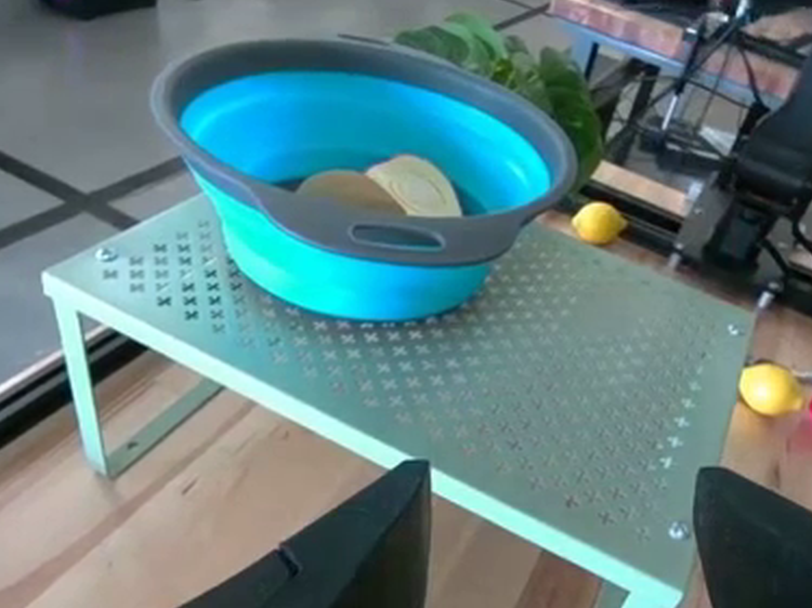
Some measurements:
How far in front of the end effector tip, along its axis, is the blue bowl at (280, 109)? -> 32 centimetres
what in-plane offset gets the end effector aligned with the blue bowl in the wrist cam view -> Left 13 centimetres, then up 7 centimetres
